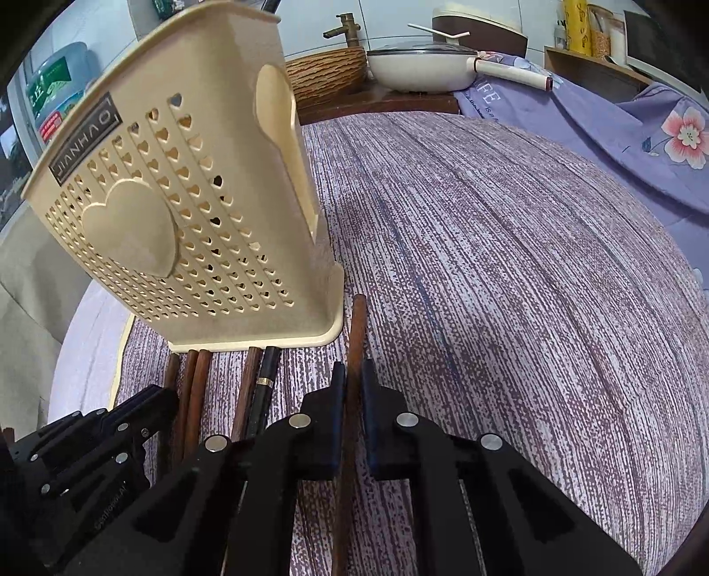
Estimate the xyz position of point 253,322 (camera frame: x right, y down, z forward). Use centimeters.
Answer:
(-5.2, 1.2, 13.3)

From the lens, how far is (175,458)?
0.111 m

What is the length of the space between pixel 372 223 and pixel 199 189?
0.489 ft

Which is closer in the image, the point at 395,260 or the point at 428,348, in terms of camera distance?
the point at 428,348

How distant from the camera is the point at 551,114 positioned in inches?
13.98

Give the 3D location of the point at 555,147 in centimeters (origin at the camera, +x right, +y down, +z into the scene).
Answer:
(27.9, -20.9, 25.5)

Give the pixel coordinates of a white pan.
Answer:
(425, 66)

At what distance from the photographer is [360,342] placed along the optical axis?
138 mm

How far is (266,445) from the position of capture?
0.065 metres

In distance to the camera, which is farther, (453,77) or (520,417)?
(453,77)

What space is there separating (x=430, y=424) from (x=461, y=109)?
637 millimetres

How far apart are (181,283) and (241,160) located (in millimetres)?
70

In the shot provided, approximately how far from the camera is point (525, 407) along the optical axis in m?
0.102

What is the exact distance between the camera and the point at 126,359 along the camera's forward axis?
16.6cm

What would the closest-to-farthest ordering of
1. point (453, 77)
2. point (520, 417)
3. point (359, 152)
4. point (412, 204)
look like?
1. point (520, 417)
2. point (412, 204)
3. point (359, 152)
4. point (453, 77)

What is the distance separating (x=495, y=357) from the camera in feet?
0.398

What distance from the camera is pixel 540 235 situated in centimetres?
16.5

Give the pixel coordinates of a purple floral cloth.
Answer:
(642, 129)

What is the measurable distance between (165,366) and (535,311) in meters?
0.243
